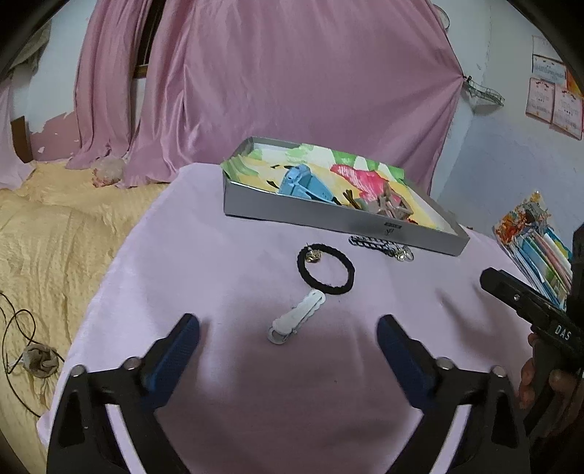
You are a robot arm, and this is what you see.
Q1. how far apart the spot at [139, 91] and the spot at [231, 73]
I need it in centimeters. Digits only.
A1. 61.5

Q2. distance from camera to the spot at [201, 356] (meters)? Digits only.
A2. 0.111

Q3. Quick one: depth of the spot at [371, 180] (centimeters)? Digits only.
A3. 40.7

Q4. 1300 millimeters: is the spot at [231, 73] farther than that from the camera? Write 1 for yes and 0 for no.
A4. 0

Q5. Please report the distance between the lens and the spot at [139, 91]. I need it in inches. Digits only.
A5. 30.9

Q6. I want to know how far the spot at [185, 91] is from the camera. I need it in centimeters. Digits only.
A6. 66.9

